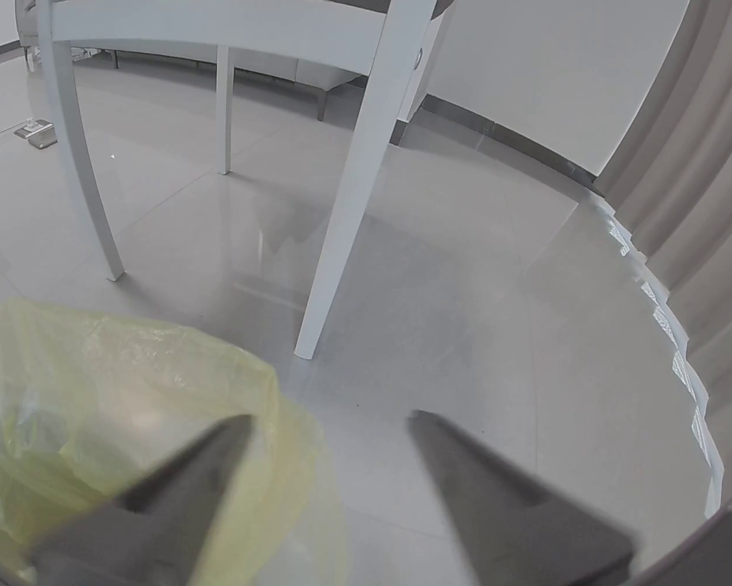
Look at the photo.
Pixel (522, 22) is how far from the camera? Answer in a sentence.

The estimated depth of pixel (522, 22) from the camera is 1.091 meters.

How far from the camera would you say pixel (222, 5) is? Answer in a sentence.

Pixel (222, 5) lies at roughly 0.129 meters from the camera.

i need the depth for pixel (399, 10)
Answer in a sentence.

The estimated depth of pixel (399, 10) from the camera is 0.131 meters.

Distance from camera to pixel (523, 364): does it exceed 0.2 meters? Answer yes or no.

yes

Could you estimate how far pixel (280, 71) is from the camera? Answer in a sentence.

The z-distance from the camera to pixel (280, 71) is 0.903 meters.

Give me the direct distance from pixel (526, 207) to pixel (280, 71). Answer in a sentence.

A string stretched from pixel (526, 207) to pixel (280, 71) would measure 1.037 meters.

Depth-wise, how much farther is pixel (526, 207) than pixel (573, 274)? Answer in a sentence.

Seen from the camera, pixel (526, 207) lies further off than pixel (573, 274) by about 0.210 meters.

